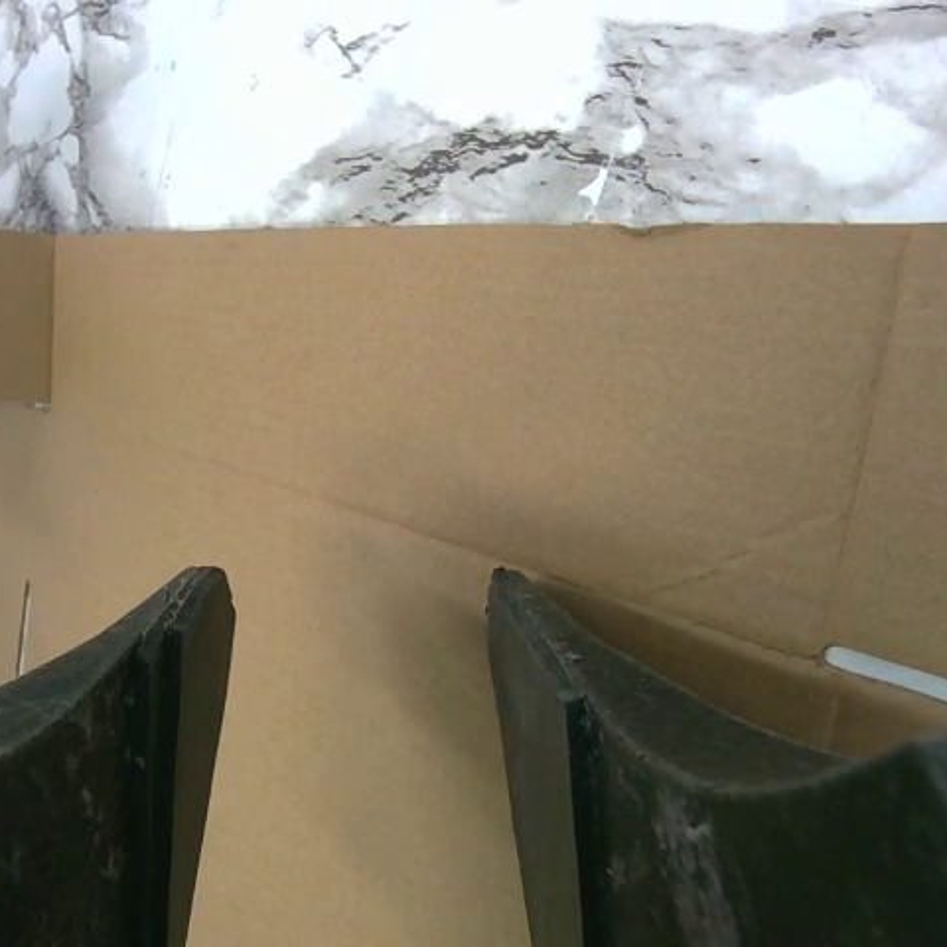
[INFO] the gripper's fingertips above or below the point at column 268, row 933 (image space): above
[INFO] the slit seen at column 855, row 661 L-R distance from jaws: right: 68 mm
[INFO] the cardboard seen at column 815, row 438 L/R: right
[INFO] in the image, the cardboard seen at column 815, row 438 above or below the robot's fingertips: above
